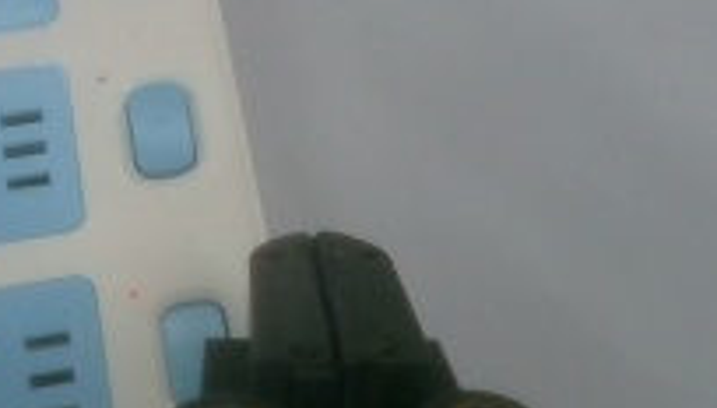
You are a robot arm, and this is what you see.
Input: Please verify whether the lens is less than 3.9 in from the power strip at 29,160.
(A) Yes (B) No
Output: B
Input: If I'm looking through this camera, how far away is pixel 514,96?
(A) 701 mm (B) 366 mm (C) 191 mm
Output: C
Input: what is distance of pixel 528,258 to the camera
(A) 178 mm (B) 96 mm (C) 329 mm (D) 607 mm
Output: A
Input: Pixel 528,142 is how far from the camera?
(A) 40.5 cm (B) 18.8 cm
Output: B
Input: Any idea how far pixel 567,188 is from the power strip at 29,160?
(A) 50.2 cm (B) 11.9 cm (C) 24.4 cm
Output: B
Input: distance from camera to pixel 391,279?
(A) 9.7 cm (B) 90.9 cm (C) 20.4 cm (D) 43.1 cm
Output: A
